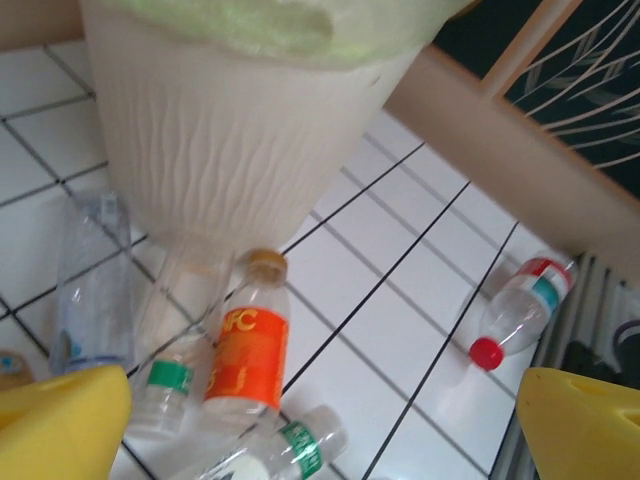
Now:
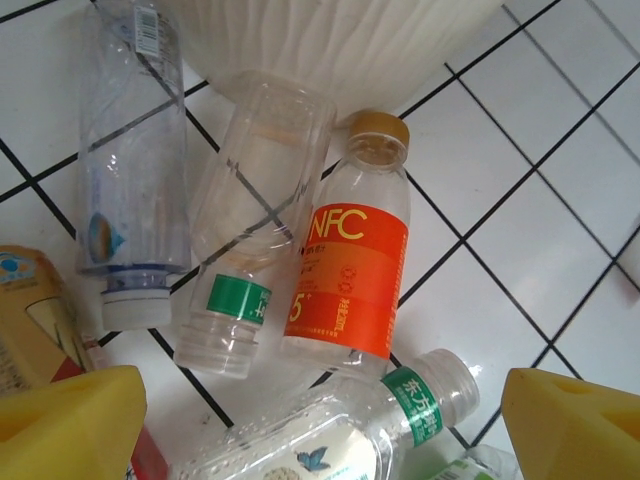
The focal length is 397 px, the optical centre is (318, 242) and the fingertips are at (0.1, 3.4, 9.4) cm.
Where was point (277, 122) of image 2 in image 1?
[195, 261]
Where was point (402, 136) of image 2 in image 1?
[282, 263]
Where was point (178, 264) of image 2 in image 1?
[125, 358]
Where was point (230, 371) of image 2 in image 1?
[164, 428]
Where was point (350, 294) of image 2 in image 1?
[247, 364]
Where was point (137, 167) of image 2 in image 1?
[96, 295]
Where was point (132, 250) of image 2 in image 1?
[93, 350]
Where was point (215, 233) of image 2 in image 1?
[153, 338]
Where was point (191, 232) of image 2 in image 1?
[135, 337]
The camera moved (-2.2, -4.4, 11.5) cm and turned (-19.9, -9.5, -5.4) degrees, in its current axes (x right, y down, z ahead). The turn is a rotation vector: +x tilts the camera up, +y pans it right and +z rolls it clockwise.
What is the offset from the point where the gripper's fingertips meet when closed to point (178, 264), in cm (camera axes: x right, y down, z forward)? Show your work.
Same point in image 1: (125, 358)
Lens distortion: small
Corrected for the turn = (125, 358) rotated by (19.9, 9.5, 5.4) degrees = (203, 200)
Parallax in y = 200 − 264 = -64 px
Pixels from centre = 200 − 242 = -42 px
Depth = (focal length × move down − pixels from centre × move ahead) / parallax = (397 × (-4.4) − (-42) × 11.5) / (-64) = (-1746.8 − (-483)) / (-64) = -1263.8 / (-64) = 19.7 cm
Right of the camera = (x − centre x) × depth / focal length = (178 − 318) × 19.7 / 397 = -6.9 cm
Down from the camera = (y − centre y) × depth / focal length = (264 − 242) × 19.7 / 397 = 1.1 cm
From the fingertips = (right, down, depth) − fingertips = (-6.9, 1.1, 19.7) − (0.1, 3.4, 9.4) = (-7.0, -2.3, 10.3) cm
Between the fingers? no
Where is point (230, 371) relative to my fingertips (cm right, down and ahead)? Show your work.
Same point in image 1: (164, 428)
Lens distortion: small
Corrected for the turn = (164, 428) rotated by (19.9, 9.5, 5.4) degrees = (237, 263)
Parallax in y = 263 − 371 = -108 px
Pixels from centre = 263 − 242 = 21 px
Depth = (focal length × move down − pixels from centre × move ahead) / parallax = (397 × (-4.4) − 21 × 11.5) / (-108) = (-1746.8 − 241.5) / (-108) = -1988.3 / (-108) = 18.4 cm
Right of the camera = (x − centre x) × depth / focal length = (230 − 318) × 18.4 / 397 = -4.1 cm
Down from the camera = (y − centre y) × depth / focal length = (371 − 242) × 18.4 / 397 = 6.0 cm
From the fingertips = (right, down, depth) − fingertips = (-4.1, 6.0, 18.4) − (0.1, 3.4, 9.4) = (-4.2, 2.6, 9.0) cm
Between the fingers? no
